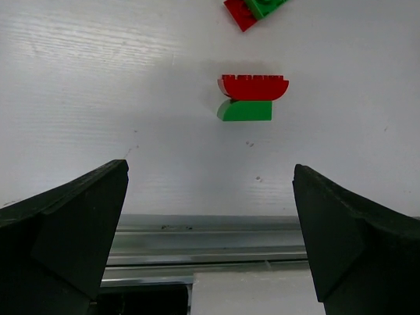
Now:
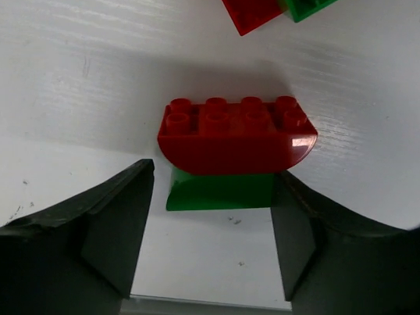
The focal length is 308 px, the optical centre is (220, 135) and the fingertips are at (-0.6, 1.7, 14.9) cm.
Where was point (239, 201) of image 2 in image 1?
[257, 116]
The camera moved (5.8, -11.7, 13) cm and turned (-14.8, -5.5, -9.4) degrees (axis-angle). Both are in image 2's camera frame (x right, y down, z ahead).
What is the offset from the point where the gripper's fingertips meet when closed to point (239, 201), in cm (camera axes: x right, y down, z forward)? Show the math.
Match in image 1: (257, 116)
Lens distortion: small
Corrected for the turn = (257, 116) rotated by (14.8, 5.5, 9.4) degrees = (300, 42)
Shift in y = 42 - 201 = -159 px
Pixels from centre = 42 - 135 = -93 px
Depth = (focal length * move down - pixels from centre * move ahead) / shift = (308 * (-11.7) - (-93) * 13) / (-159) = (-3603.6 - (-1209)) / (-159) = -2394.6 / (-159) = 15.1 cm
Right of the camera = (x - centre x) * depth / focal length = (239 - 220) * 15.1 / 308 = 0.9 cm
Down from the camera = (y - centre y) * depth / focal length = (201 - 135) * 15.1 / 308 = 3.2 cm
From the fingertips = (right, down, depth) - fingertips = (0.9, 3.2, 15.1) - (-0.6, 1.7, 14.9) = (1.5, 1.5, 0.2) cm
Would closing now pinch that exact spot? maybe
